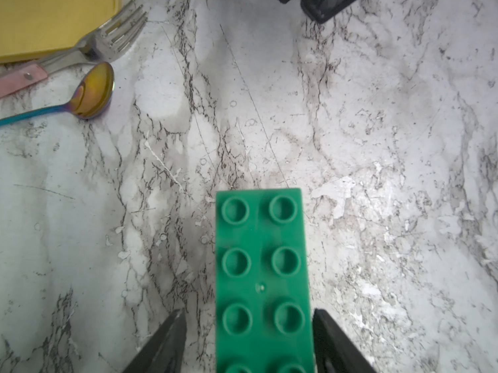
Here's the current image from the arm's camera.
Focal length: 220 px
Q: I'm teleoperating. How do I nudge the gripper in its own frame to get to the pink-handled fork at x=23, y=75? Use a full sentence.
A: The gripper should go 183 mm to the left, 87 mm up and 143 mm forward.
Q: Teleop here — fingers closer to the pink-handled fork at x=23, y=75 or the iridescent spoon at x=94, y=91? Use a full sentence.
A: The fingertips lie closer to one of the pink-handled fork at x=23, y=75 and the iridescent spoon at x=94, y=91: the iridescent spoon.
